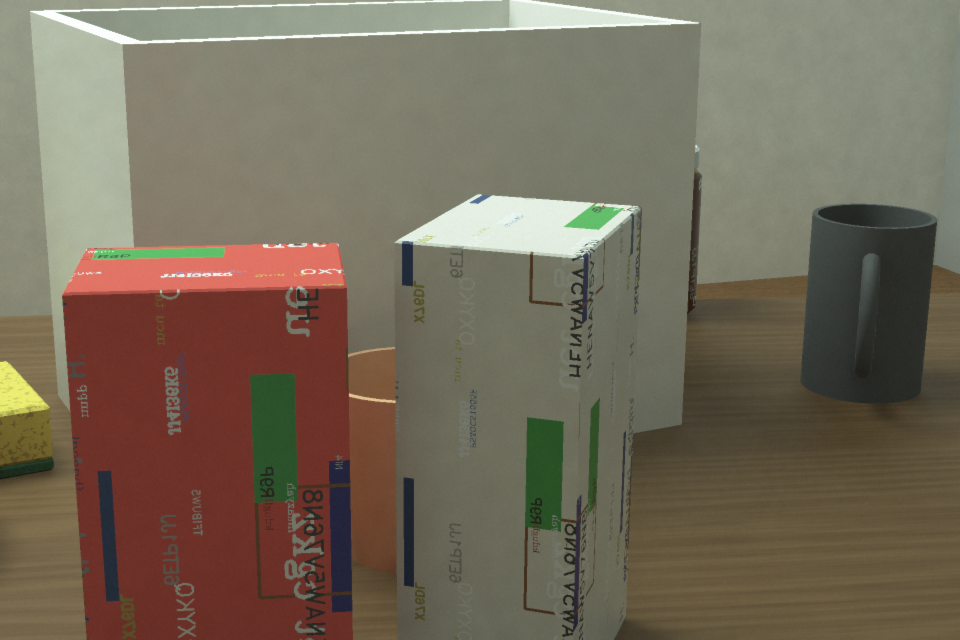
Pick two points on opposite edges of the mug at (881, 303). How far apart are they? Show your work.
Real size ≈ 7.0 cm
Opposite edges: (806, 299), (928, 307)
Size in the image = √((928 - 806)² + (307 - 299)²) = 122 px
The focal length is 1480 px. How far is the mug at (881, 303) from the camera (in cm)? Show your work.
Distance from the camera = focal length · real size / size in the image = 1480 · 7.0 / 122 = 84.9 cm
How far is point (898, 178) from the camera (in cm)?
396.6
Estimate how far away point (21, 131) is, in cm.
320.3
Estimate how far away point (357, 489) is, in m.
0.631
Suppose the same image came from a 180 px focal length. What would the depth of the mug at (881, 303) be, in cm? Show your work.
Distance from the camera = focal length · real size / size in the image = 180 · 7.0 / 122 = 10.3 cm
